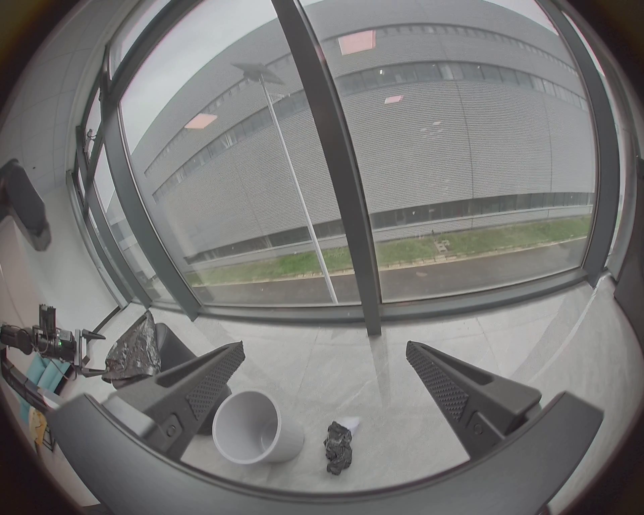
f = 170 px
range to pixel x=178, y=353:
43 cm.
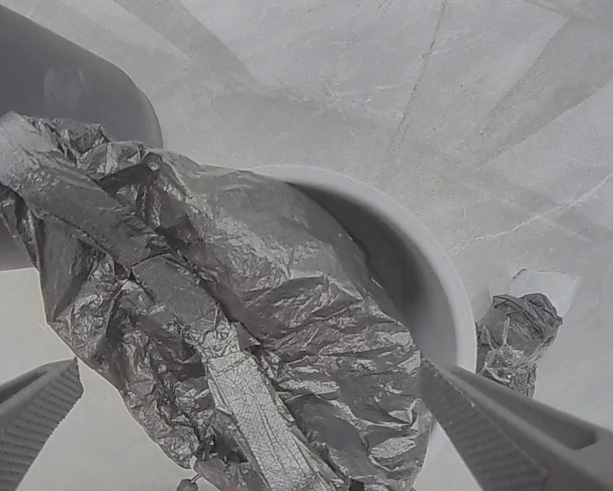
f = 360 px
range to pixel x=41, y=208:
12 cm.
